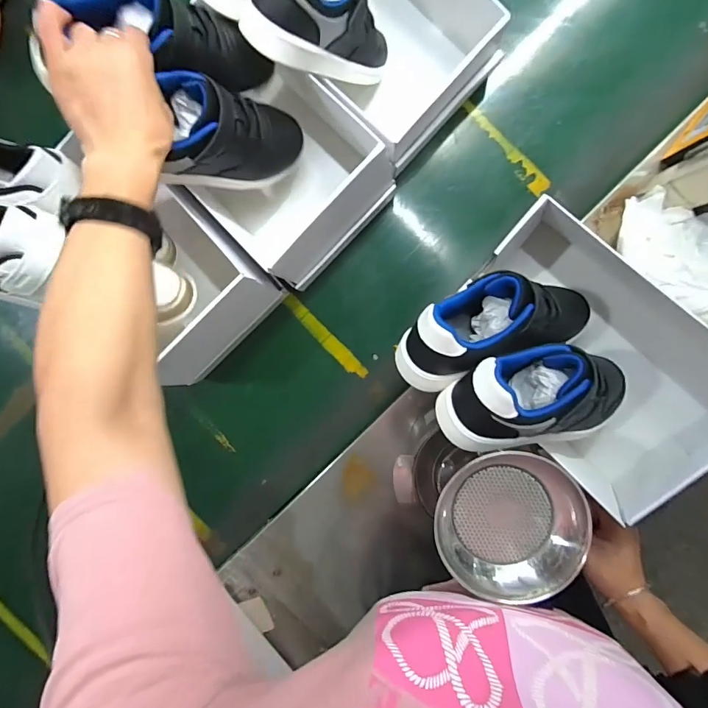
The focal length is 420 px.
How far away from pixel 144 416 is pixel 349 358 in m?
0.349

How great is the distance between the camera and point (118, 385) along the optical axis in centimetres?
27.0

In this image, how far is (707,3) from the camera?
0.550 m

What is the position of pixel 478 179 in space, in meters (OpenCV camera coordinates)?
(0.170, -0.238, 0.565)

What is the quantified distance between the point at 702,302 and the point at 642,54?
37.6cm

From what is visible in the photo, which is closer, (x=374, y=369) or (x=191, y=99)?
(x=191, y=99)

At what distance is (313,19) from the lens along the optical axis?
1.313 feet

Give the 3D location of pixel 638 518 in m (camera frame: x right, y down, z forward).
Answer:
(0.277, 0.160, 0.404)

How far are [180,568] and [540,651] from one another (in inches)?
10.03

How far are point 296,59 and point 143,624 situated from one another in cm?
50.0

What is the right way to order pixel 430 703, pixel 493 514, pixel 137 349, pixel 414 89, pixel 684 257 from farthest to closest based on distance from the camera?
pixel 414 89 > pixel 684 257 > pixel 493 514 > pixel 137 349 > pixel 430 703

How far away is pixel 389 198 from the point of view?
56.5 centimetres

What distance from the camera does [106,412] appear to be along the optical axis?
0.257 metres

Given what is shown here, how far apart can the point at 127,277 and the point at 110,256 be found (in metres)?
0.018

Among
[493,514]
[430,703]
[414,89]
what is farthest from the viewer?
[414,89]

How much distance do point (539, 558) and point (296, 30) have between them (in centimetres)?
54.9

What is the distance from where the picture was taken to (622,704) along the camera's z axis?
10.19 inches

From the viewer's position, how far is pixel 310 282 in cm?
58.4

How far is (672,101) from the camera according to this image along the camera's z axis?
0.565 m

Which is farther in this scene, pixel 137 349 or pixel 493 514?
pixel 493 514

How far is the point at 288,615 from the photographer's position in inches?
24.07

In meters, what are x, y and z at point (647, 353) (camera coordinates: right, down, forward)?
(0.354, 0.000, 0.501)
